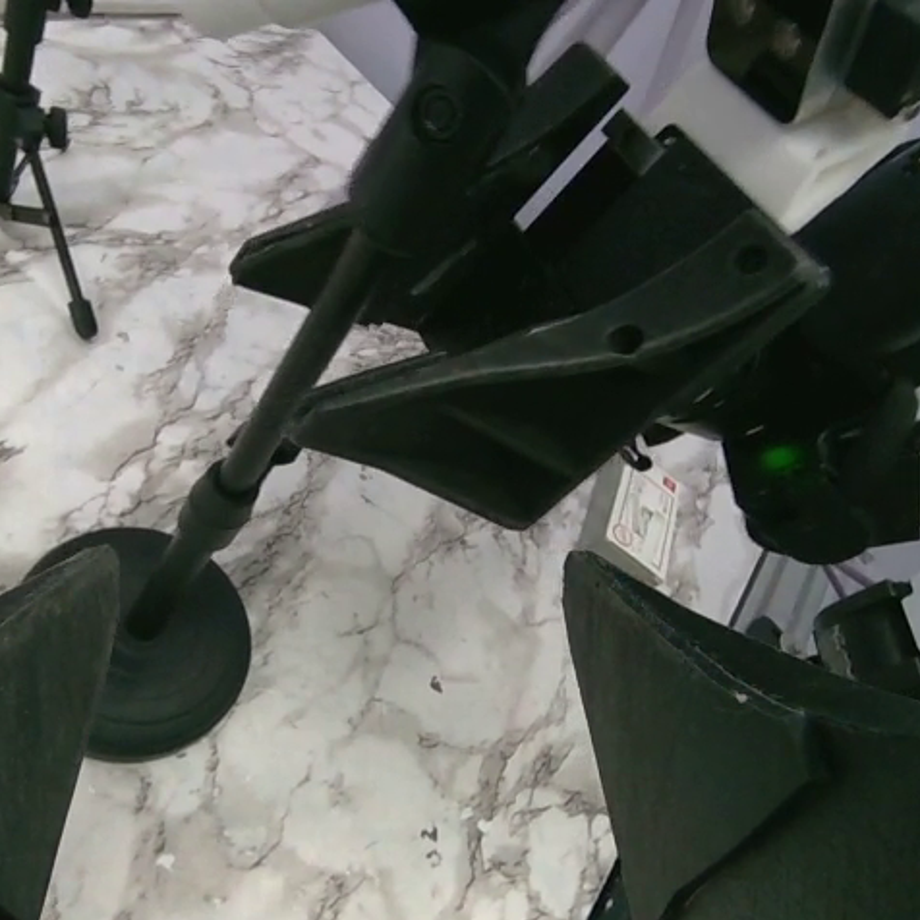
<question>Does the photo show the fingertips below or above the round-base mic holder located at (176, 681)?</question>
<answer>Above.</answer>
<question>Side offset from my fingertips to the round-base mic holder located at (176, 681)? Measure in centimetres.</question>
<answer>Left by 8.3 centimetres.</answer>
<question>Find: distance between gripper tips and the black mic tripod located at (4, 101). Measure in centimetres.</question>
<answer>36.8 centimetres.</answer>
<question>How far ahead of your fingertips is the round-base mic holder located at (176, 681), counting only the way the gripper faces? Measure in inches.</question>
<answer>2.6 inches.</answer>
